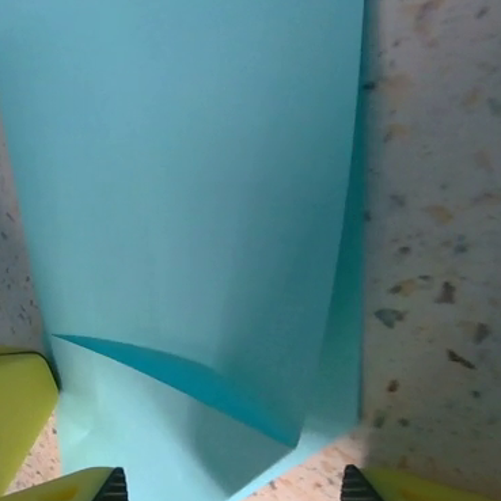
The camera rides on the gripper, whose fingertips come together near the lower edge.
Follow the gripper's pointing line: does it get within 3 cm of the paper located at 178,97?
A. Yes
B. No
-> B. No
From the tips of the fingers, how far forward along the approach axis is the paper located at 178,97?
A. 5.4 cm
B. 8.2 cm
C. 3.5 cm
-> C. 3.5 cm
